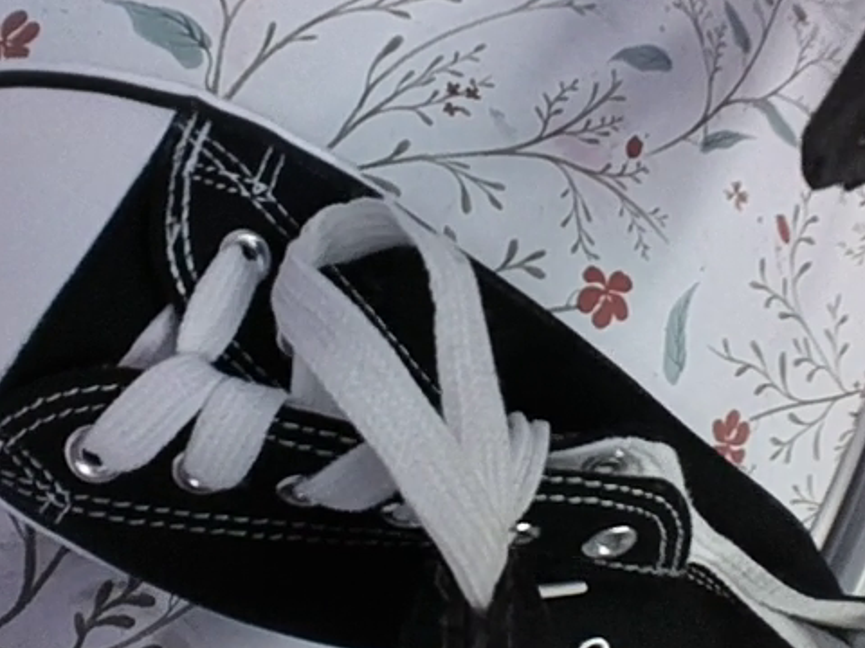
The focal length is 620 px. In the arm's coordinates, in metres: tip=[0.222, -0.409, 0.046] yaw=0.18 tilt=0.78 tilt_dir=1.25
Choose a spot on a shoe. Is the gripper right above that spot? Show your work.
Shoe: pixel (197, 353)
Going straight down, the gripper lands at: (399, 538)
Gap right in the picture ≈ -0.045 m
Gap up in the picture ≈ 0.038 m
Picture right, in the arm's axes = (cos(yaw), sin(yaw)) = (cos(0.18), sin(0.18)) = (0.984, 0.179)
Picture up, in the arm's axes = (-sin(yaw), cos(yaw)) = (-0.179, 0.984)
Move = gap right × picture right + gap up × picture up = -0.045 × (0.984, 0.179) + 0.038 × (-0.179, 0.984) = (-0.051, 0.029) m
Goal = tip + move = (0.222, -0.409) + (-0.051, 0.029) = (0.171, -0.380) m
Distance to move = √((-0.051)² + 0.029²) = 0.059 m
Lined up (within 0.02 m)? 0.059 ≥ 0.02, so no
